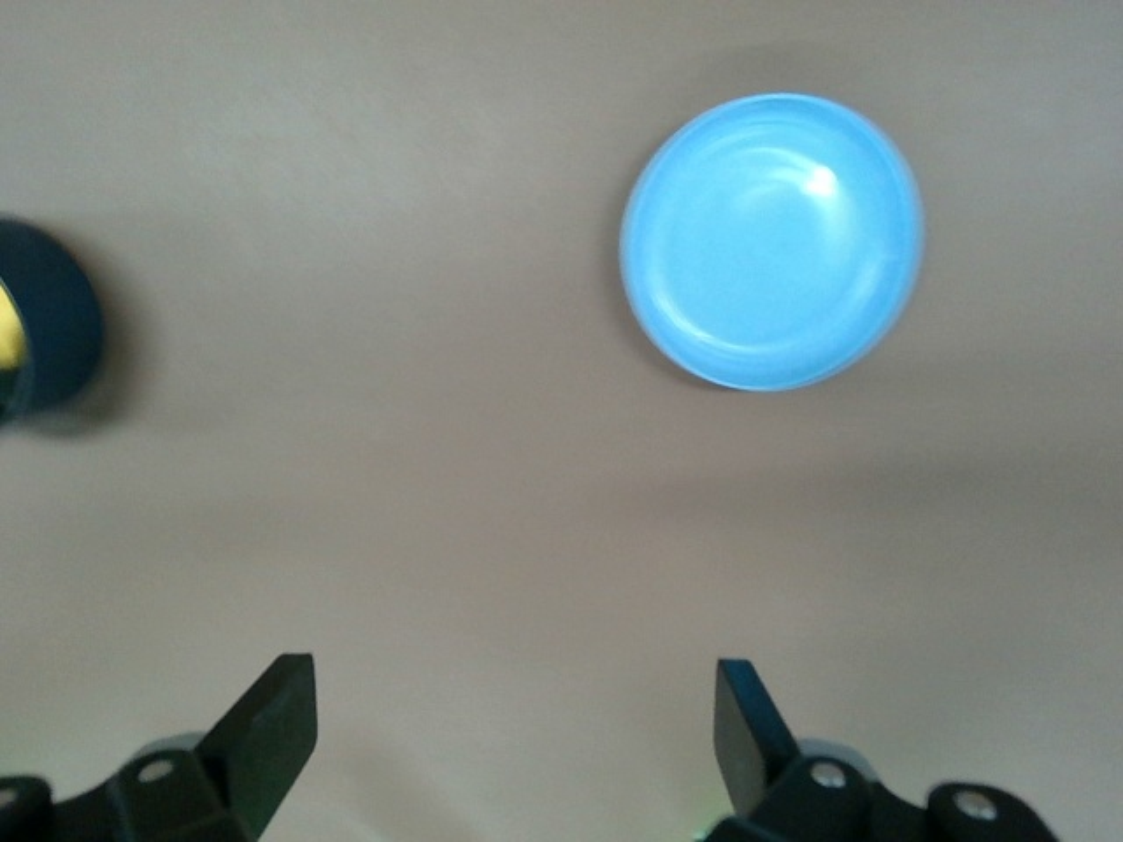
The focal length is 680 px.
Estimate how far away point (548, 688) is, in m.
0.606
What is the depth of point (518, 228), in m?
0.501
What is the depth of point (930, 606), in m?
0.557
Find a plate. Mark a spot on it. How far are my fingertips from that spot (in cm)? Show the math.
Where the fingertips would meet: at (521, 670), depth ≈ 16.4 cm
Plate: at (774, 232), depth ≈ 48.1 cm
Forward = object depth − fingertip depth = 48.1 − 16.4 = 31.7 cm
Right of the fingertips ≈ 15.9 cm
Down from the fingertips ≈ -19.6 cm
Total distance = √(forward² + right² + down²) = √(31.7² + 15.9² + (-19.6)²) = 40.5 cm
